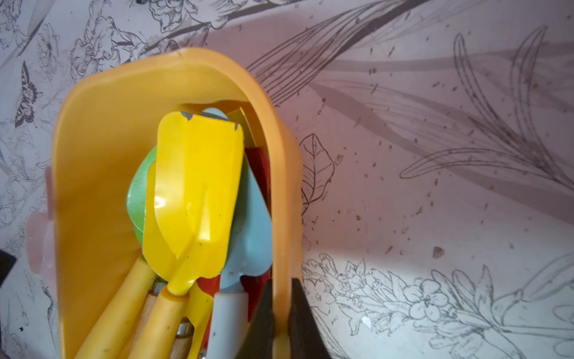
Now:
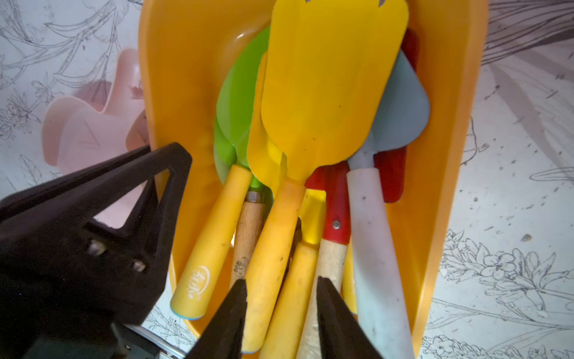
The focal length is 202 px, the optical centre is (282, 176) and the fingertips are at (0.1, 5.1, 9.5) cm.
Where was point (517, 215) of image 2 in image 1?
[411, 226]
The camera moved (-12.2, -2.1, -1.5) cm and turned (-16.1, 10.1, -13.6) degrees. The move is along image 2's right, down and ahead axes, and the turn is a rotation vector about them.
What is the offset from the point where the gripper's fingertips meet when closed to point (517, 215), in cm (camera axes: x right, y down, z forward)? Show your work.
Match in image 1: (411, 226)
Lens distortion: small
With the camera's turn undone = (411, 226) rotated by (16.1, -10.1, 13.6) degrees = (355, 188)
Disparity in x = 355 - 517 = -162 px
Pixels from centre = 355 - 282 = 73 px
Depth = (focal length × move right - pixels from centre × move ahead) / disparity = (202 × (-12.2) - 73 × (-1.5)) / (-162) = (-2464.4 - (-109.5)) / (-162) = -2354.9 / (-162) = 14.5 cm
Right of the camera = (x - centre x) × depth / focal length = (517 - 282) × 14.5 / 202 = 16.9 cm
Down from the camera = (y - centre y) × depth / focal length = (215 - 176) × 14.5 / 202 = 2.8 cm
Offset = (right, down, depth) - fingertips = (16.9, 2.8, 14.5) - (0.1, 5.1, 9.5) = (16.8, -2.3, 5.0) cm
Is that point where the fingertips would close? no
